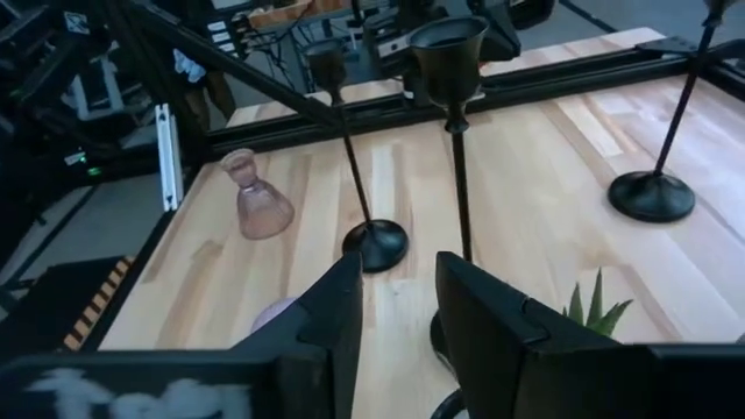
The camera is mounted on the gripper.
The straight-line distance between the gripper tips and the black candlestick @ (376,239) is 0.265 m.
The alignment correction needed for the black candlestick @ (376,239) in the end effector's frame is 0.006 m to the left and 0.104 m down.
